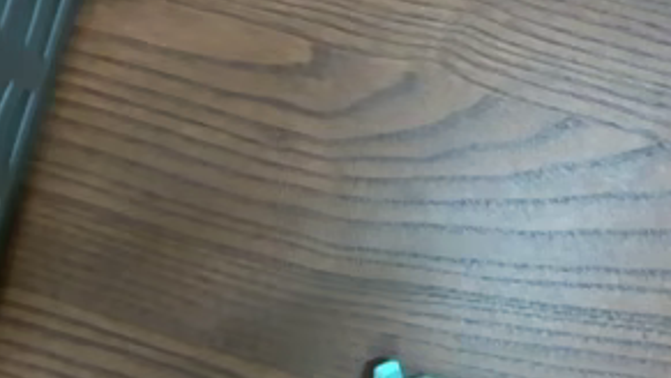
Q: How far is pixel (x=605, y=356) from me, looking through this camera?
A: 28.1 centimeters
Q: How far is pixel (x=358, y=291) from where the picture was taken?
A: 28.2 centimeters
Q: Can you tell how far pixel (x=326, y=26) is from the camera?
A: 28.8 centimeters
Q: From where this photo was taken, how far away is pixel (x=464, y=40)?
A: 28.8 centimeters
Q: Please report the distance between the lens and pixel (x=144, y=70).
A: 28.7 centimeters
Q: how far away is pixel (x=335, y=190) from the camera in this shot
A: 28.4 centimeters
Q: How far away does pixel (x=95, y=121) sit from the point where this was shot?
A: 28.5 centimeters
